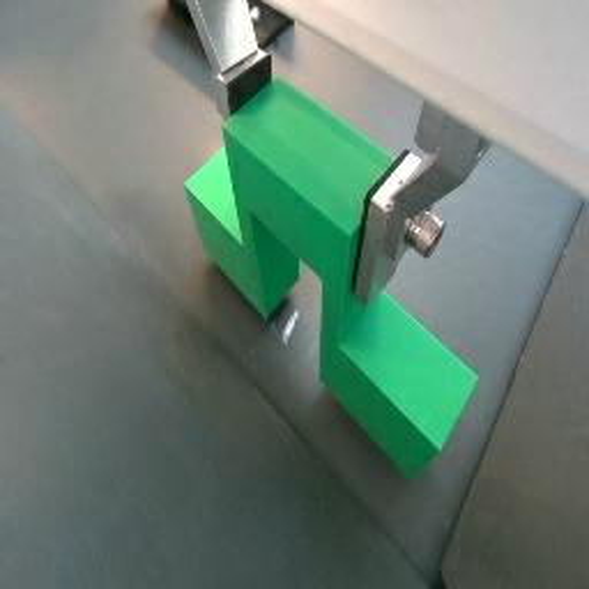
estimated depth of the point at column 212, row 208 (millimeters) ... 198
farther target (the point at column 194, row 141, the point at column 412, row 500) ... point at column 194, row 141
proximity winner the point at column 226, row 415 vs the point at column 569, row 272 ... point at column 226, row 415
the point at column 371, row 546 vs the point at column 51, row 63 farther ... point at column 51, row 63
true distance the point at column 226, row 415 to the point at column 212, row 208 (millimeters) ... 85
